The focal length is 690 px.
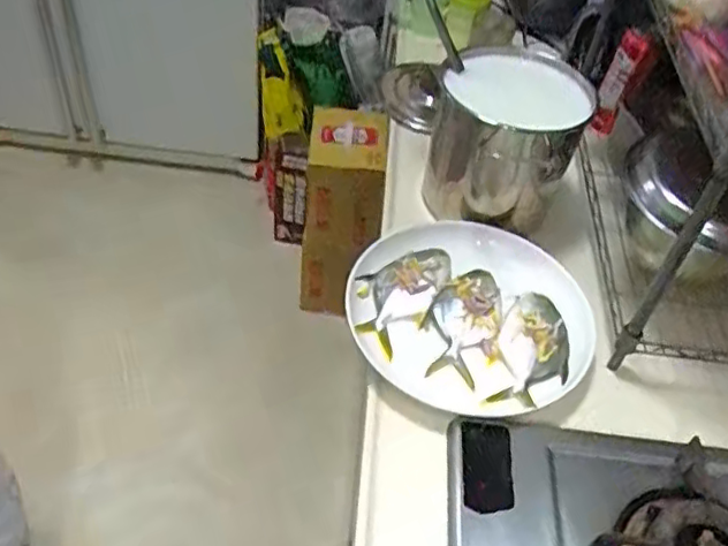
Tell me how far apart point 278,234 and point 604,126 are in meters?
1.15

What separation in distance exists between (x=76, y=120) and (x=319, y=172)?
0.91 meters

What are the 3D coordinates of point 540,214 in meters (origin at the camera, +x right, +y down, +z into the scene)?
(0.247, -0.081, 0.969)

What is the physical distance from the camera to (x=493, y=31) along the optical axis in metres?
1.31

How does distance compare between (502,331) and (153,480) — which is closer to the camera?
(502,331)

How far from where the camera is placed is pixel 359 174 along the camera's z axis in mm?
1579

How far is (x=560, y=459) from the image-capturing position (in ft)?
2.38

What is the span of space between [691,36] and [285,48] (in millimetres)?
1176

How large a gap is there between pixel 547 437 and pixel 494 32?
0.84m

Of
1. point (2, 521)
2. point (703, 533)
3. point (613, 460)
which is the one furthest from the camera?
point (2, 521)

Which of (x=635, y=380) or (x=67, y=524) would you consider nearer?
(x=635, y=380)

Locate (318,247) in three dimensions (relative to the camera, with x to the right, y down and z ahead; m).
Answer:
(-0.116, -0.066, 1.779)

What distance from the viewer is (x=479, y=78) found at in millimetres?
914

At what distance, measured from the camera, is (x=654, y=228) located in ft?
2.77

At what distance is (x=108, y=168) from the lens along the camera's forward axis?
2.26 metres

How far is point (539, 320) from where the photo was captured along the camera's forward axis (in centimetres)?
82.7

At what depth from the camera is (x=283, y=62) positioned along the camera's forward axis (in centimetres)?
172.4

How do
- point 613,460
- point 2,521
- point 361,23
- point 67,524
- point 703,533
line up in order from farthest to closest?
1. point 361,23
2. point 67,524
3. point 2,521
4. point 613,460
5. point 703,533

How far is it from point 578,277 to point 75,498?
43.27 inches

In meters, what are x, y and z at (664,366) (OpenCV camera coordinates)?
(0.368, 0.115, 0.854)

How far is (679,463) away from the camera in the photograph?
2.356 ft

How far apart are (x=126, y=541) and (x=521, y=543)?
3.242ft
